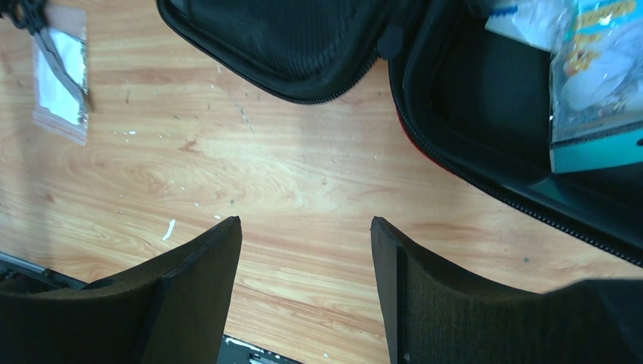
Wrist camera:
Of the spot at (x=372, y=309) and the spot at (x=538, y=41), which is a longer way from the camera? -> The spot at (x=372, y=309)
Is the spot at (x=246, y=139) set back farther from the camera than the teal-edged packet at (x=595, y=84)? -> Yep
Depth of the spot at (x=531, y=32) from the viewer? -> 15.5 centimeters
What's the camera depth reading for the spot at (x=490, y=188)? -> 13.0 centimeters
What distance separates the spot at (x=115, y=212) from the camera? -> 37.2 centimeters
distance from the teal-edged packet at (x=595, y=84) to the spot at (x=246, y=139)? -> 22.8 centimeters
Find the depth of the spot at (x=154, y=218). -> 34.8 centimeters
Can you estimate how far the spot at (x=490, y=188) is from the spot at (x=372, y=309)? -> 17.4 centimeters
